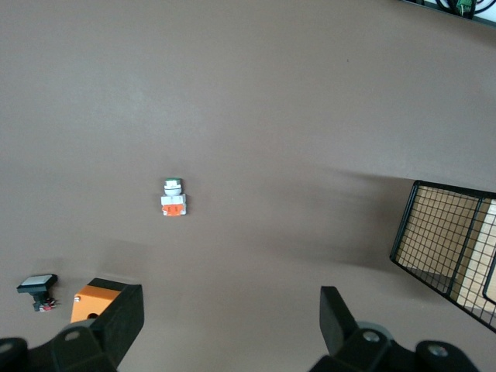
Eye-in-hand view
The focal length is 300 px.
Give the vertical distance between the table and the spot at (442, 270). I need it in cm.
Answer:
12.4 cm
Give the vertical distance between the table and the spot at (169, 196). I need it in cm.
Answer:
2.6 cm
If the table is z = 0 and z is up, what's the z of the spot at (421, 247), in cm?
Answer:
6.5 cm
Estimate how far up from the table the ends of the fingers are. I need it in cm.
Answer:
37.5 cm
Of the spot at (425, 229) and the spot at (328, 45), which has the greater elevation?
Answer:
The spot at (425, 229)
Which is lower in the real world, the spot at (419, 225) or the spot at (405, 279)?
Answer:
The spot at (405, 279)
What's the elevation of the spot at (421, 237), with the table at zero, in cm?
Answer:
5.8 cm
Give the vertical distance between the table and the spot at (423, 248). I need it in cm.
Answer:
7.1 cm
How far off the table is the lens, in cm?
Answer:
53.0 cm
